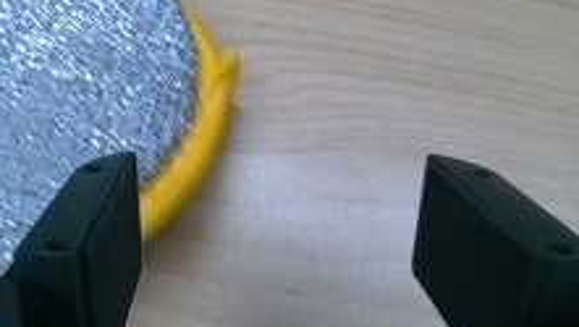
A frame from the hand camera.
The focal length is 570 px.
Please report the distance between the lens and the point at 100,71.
About 13.9 cm.

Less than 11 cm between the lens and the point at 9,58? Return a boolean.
False

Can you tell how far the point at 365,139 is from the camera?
Its depth is about 16.9 cm.

